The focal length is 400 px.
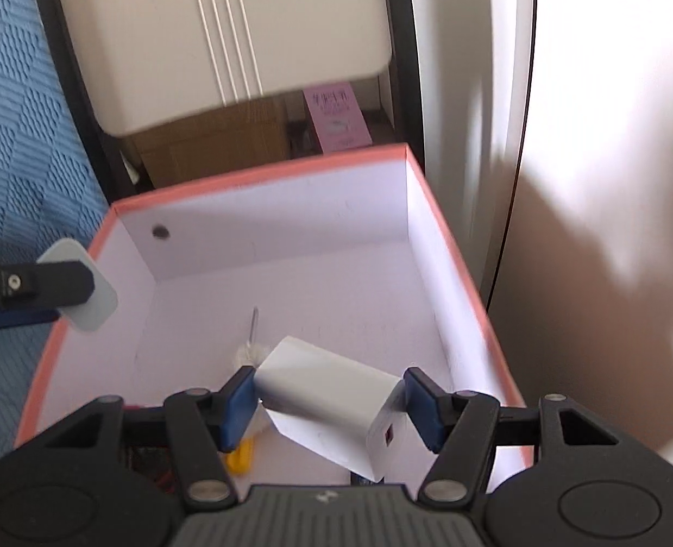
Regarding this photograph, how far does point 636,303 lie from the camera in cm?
25.1

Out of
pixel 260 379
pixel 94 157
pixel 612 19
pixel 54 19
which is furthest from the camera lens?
pixel 94 157

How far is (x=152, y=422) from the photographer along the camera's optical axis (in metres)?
0.08

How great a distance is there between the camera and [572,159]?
301 mm

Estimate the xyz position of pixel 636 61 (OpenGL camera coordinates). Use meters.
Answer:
(0.202, 0.144, -0.187)

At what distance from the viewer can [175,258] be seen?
40.7 cm

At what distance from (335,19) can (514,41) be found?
0.17 meters

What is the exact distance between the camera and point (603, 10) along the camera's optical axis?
7.69 inches

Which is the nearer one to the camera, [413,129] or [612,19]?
[612,19]

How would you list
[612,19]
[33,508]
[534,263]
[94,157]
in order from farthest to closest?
[534,263], [94,157], [612,19], [33,508]

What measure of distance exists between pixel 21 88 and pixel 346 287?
1.331 feet

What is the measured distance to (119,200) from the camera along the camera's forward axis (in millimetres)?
380

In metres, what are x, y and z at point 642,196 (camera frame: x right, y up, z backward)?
(0.219, 0.056, -0.224)

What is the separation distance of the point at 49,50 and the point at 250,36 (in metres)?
0.19

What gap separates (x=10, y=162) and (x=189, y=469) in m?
0.49

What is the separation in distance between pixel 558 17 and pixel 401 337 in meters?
0.31

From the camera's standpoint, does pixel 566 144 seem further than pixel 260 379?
Yes

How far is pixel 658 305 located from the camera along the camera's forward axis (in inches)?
8.86

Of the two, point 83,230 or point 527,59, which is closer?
point 527,59

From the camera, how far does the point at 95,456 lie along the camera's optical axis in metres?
0.06

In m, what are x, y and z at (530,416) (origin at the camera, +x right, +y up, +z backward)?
(0.046, -0.033, -0.082)

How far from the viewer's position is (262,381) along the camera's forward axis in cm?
12.0

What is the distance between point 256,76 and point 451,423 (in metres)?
0.34
